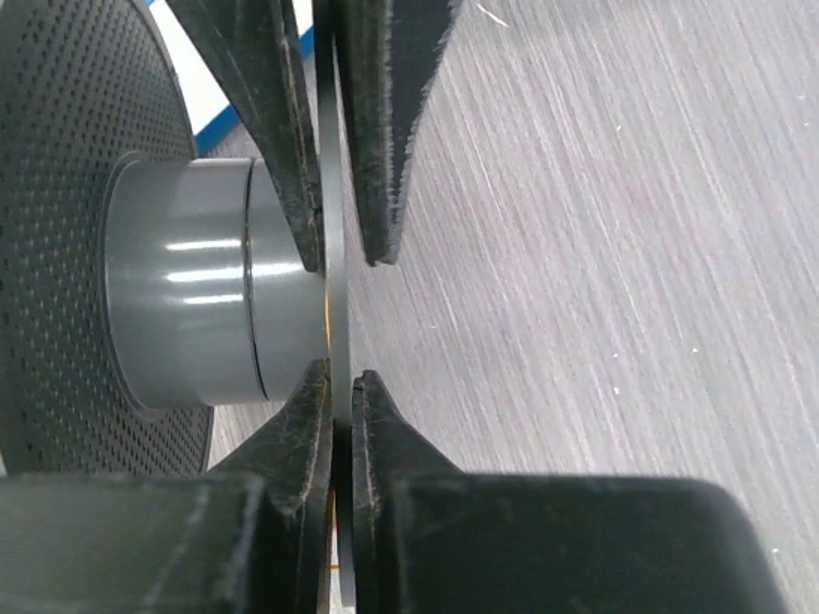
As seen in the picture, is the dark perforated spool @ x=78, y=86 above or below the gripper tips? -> Above.
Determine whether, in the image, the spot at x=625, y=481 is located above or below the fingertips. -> Below.
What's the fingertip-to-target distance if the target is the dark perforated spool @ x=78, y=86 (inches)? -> Approx. 3.9 inches.
